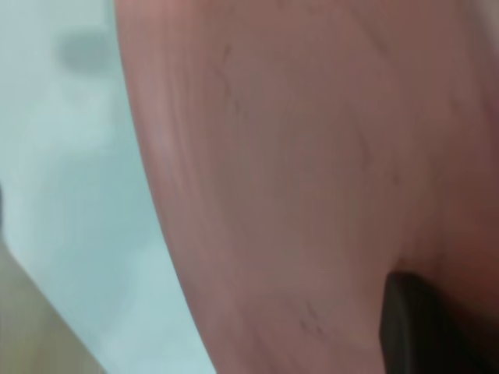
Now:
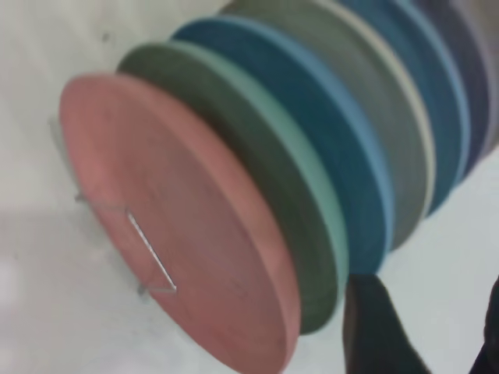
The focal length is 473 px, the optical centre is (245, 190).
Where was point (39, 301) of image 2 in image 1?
[123, 175]
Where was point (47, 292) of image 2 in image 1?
[132, 168]
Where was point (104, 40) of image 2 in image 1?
out of view
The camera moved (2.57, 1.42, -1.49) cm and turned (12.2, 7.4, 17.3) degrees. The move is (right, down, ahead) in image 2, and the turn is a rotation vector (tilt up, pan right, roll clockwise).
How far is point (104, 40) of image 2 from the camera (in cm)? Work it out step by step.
Same point in image 1: out of view, so can't triangulate
Depth by eye ≈ 37.2 cm
